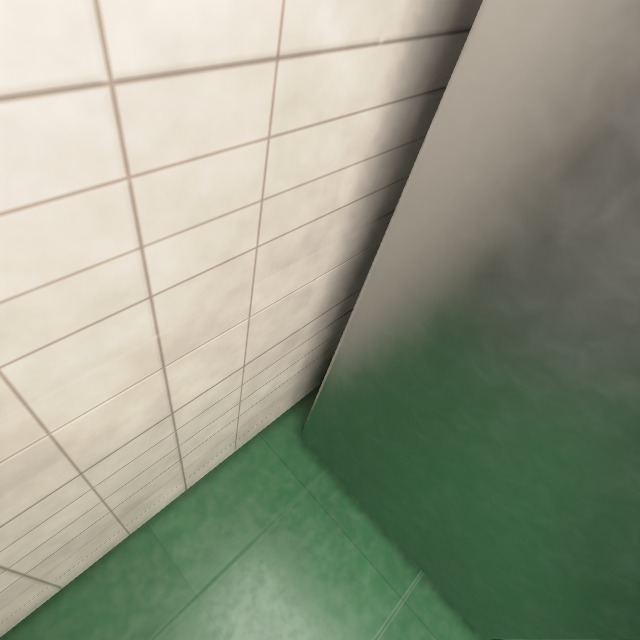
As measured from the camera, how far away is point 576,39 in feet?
1.618

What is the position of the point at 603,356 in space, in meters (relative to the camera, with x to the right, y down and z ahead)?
(0.455, 0.059, 0.650)

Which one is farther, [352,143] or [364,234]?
[364,234]

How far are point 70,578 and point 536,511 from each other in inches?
53.52

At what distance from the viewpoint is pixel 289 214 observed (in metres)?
0.783

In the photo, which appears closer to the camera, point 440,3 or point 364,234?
point 440,3

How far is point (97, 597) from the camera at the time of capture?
126.5 centimetres

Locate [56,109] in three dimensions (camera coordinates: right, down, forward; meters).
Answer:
(-0.251, -0.201, 0.386)

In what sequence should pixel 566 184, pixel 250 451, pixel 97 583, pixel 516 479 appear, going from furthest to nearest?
pixel 250 451 > pixel 97 583 > pixel 516 479 > pixel 566 184

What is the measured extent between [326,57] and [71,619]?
1.621m

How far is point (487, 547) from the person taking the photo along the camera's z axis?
112.4 cm

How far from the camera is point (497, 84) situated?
575 millimetres

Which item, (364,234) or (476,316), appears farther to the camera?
(364,234)

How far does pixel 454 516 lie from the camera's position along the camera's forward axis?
3.827ft

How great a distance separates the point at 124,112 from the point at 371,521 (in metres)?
1.567

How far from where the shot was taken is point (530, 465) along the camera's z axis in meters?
0.870

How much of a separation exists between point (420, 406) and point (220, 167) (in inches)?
29.60

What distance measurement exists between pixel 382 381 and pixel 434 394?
164mm

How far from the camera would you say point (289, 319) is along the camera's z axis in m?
1.126

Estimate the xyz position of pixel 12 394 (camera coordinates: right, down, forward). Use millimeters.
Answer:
(-444, 108, 586)

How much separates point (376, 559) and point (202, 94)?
5.142ft

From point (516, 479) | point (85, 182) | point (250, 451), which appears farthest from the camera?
point (250, 451)

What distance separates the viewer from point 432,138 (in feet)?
2.233
